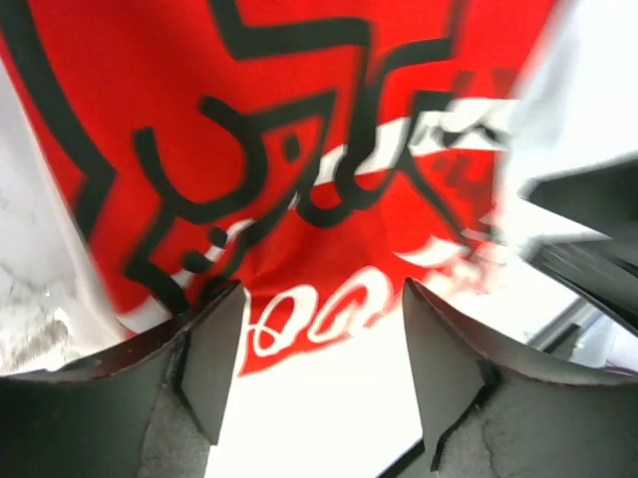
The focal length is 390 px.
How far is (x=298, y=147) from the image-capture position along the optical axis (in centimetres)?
13.6

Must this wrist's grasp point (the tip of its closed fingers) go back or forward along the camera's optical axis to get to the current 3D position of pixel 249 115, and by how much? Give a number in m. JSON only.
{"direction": "back", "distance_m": 0.023}

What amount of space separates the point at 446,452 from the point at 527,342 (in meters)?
0.42

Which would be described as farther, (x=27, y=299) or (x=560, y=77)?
(x=560, y=77)

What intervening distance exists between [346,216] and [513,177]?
19.1cm

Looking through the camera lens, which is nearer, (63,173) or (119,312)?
(63,173)

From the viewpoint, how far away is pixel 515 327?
16.32 inches

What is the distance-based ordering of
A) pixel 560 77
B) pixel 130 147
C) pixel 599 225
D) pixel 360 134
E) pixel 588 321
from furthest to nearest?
pixel 588 321 → pixel 560 77 → pixel 599 225 → pixel 360 134 → pixel 130 147

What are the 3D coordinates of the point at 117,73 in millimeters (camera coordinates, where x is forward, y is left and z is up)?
(109, 59, 47)

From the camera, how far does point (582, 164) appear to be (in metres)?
0.34

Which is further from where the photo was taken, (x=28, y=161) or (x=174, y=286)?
(x=174, y=286)

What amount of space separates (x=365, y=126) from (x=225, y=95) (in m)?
0.05

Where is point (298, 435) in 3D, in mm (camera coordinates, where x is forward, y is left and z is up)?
(264, 18, -132)

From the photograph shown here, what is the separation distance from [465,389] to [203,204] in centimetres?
9.8

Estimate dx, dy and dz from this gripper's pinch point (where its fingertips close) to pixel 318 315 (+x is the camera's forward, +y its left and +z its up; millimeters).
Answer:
(13, 1, -12)

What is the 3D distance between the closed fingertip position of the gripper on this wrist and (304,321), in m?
0.02

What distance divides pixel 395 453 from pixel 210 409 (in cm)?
32.1

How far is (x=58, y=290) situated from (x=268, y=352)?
81 mm

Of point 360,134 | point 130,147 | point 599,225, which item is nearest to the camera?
point 130,147

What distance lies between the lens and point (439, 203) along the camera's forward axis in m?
0.17

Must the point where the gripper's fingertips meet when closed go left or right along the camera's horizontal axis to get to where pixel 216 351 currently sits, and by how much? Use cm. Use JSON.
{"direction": "left", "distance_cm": 2.9}

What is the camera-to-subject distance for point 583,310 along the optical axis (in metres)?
0.53

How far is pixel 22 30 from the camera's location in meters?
0.10

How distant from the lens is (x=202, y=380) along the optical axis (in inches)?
3.95

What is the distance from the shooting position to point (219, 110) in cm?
12.3

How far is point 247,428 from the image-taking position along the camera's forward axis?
0.23 meters

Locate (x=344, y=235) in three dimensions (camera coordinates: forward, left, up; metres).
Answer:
(0.153, -0.008, 0.002)
